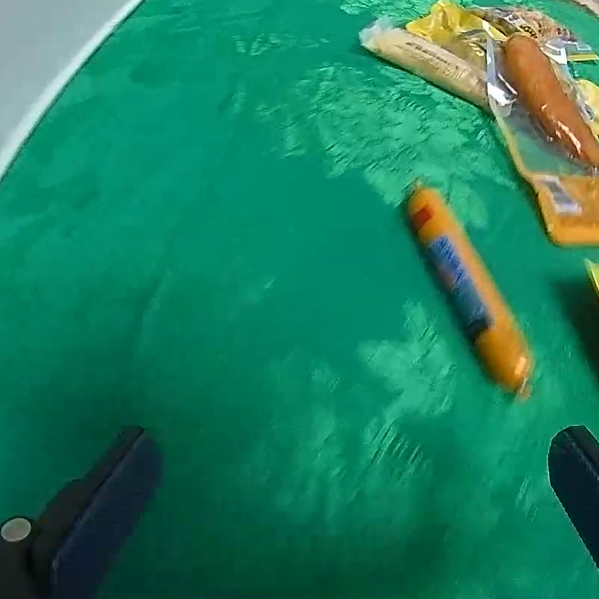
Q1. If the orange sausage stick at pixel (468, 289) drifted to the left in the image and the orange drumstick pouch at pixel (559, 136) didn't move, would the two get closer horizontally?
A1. no

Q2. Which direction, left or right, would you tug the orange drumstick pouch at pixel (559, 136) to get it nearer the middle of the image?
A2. left

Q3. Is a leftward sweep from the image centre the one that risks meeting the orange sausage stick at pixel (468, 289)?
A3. no

